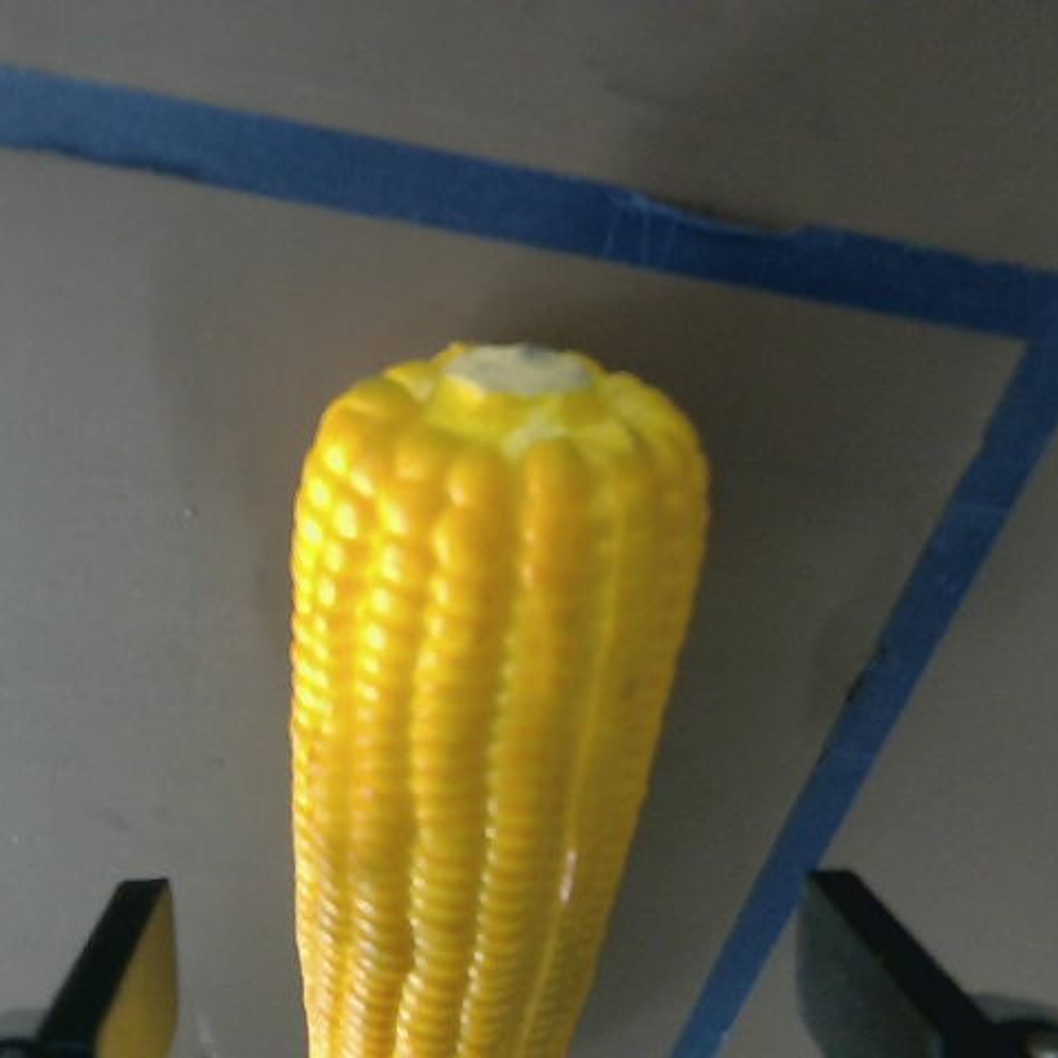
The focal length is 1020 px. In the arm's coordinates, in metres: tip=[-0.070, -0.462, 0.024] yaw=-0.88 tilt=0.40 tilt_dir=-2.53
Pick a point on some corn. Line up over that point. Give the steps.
Corn: at (503, 505)
Going straight down, the gripper lands at: (477, 898)
Error right in the image ≈ 0.000 m
Error up in the image ≈ 0.079 m
Image right, in the arm's axes = (cos(yaw), sin(yaw)) = (cos(-0.88), sin(-0.88)) = (0.637, -0.771)
Image up, in the arm's axes = (-sin(yaw), cos(yaw)) = (0.771, 0.637)
Move = error right × image right + error up × image up = 0.000 × (0.637, -0.771) + 0.079 × (0.771, 0.637) = (0.061, 0.050) m
New position = tip + move = (-0.070, -0.462) + (0.061, 0.050) = (-0.009, -0.412) m
Distance to move = √(0.061² + 0.050²) = 0.079 m
Lined up before the move (within 0.02 m)? 0.079 ≥ 0.02, so no
